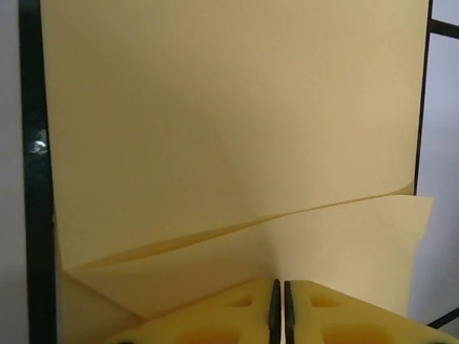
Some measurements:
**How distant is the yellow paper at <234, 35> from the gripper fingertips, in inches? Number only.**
2.3

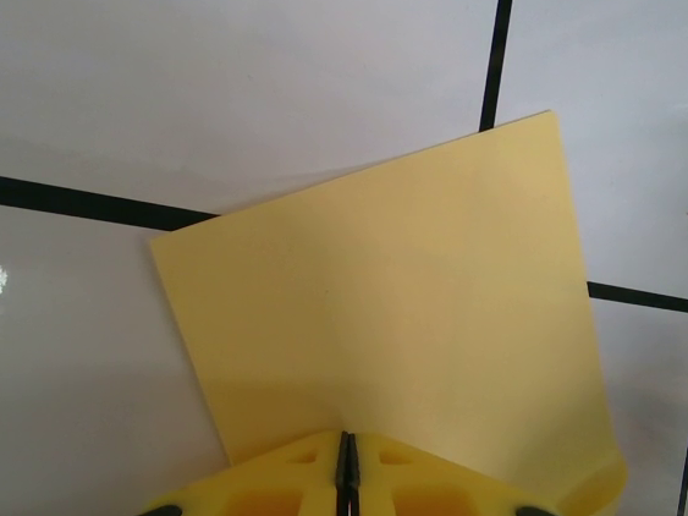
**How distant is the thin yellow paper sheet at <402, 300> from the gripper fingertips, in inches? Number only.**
1.3

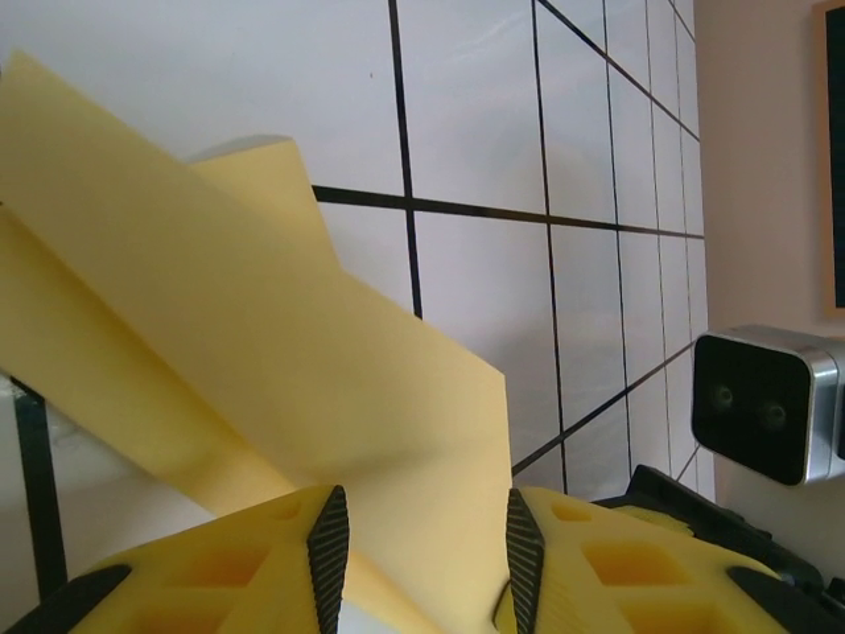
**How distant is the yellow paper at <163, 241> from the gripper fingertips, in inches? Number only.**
2.7

